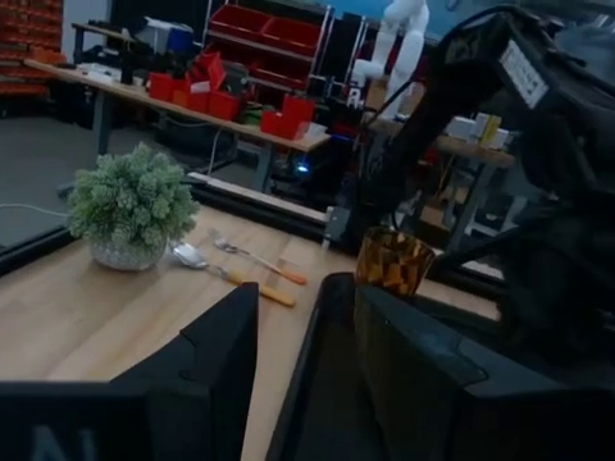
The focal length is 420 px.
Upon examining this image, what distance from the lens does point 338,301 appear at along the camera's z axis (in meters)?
0.55

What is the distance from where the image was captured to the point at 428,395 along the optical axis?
6.9 centimetres

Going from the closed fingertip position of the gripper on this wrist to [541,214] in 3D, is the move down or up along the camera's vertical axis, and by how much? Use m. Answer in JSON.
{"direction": "up", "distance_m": 0.031}

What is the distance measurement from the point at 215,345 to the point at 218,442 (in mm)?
15

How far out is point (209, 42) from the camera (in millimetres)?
3797

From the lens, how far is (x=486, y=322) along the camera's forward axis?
59.7 cm

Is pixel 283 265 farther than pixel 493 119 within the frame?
No

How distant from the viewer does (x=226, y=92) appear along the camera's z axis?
2.38 m

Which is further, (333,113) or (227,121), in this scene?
(333,113)

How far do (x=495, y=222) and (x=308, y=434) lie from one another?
2.35 meters

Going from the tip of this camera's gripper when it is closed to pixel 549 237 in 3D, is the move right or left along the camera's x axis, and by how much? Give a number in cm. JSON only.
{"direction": "right", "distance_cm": 14.8}

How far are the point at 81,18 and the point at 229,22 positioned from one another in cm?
169.7

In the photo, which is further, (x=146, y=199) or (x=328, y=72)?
(x=328, y=72)

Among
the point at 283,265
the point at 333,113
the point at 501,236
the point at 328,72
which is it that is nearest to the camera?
the point at 283,265

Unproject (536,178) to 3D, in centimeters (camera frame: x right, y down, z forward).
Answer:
(14.6, -3.3, 27.7)

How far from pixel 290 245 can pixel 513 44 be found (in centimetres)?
44.2

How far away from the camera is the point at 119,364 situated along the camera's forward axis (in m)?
0.35

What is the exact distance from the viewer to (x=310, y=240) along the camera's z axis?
0.76 meters

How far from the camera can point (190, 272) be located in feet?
1.75

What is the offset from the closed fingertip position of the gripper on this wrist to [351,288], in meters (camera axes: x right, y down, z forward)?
(0.057, 0.059, 0.459)

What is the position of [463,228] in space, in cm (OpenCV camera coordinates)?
(79.1, -0.9, 218.9)

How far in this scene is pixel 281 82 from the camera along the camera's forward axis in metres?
3.66

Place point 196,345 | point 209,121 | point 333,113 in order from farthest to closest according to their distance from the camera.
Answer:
point 333,113, point 209,121, point 196,345

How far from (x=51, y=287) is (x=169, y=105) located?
2.18 metres

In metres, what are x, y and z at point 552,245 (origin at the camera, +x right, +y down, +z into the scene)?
(0.150, 0.009, 0.265)

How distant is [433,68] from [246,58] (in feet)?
12.04

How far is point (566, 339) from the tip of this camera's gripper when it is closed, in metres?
0.22
